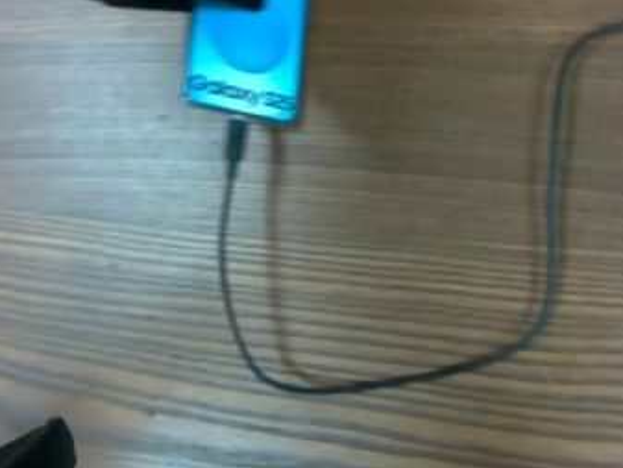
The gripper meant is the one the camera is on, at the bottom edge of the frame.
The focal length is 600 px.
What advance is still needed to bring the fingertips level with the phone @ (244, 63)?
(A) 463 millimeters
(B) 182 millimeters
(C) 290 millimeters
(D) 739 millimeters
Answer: C
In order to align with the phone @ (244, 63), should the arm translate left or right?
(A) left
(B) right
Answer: A
